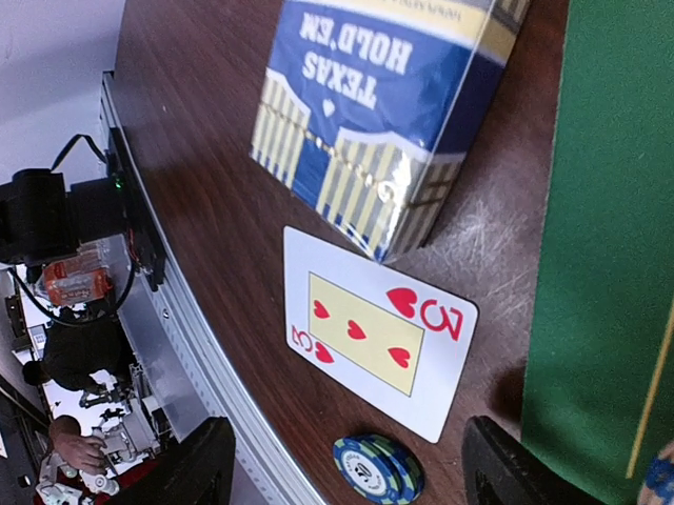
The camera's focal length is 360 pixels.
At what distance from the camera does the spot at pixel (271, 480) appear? 254mm
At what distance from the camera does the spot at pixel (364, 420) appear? 145mm
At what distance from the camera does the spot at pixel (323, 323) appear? 148mm
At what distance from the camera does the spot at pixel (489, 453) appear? 77mm
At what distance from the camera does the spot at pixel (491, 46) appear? 62mm
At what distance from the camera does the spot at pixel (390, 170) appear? 81mm
